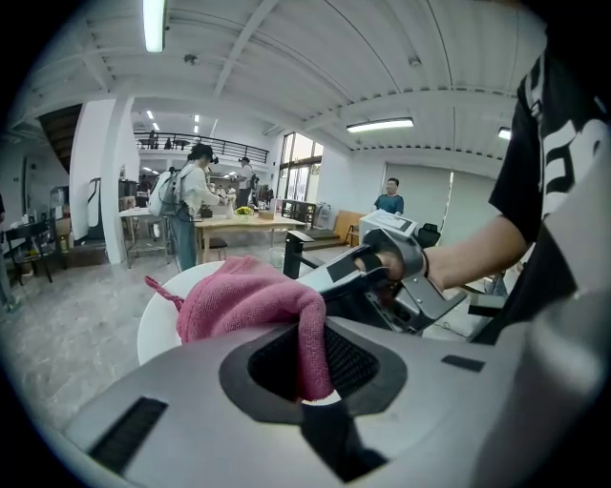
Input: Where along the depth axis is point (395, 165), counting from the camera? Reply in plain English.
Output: From where the picture was taken, point (395, 165) is about 10.7 ft away.
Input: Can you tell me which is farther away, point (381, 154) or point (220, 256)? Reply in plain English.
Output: Out of point (381, 154) and point (220, 256), the one further from the camera is point (381, 154).
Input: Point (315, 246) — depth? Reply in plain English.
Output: Point (315, 246) sits 11.1 ft from the camera.
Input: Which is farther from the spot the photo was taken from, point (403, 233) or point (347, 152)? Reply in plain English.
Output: For point (403, 233) versus point (347, 152), the deeper object is point (347, 152).
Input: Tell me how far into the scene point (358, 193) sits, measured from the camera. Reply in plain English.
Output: Point (358, 193) sits 13.1 ft from the camera.
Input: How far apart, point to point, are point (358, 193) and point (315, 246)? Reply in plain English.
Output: The 3D distance between point (358, 193) and point (315, 246) comes to 7.1 ft.
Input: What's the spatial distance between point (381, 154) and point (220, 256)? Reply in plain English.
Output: The segment joining point (381, 154) and point (220, 256) has a length of 14.8 ft.
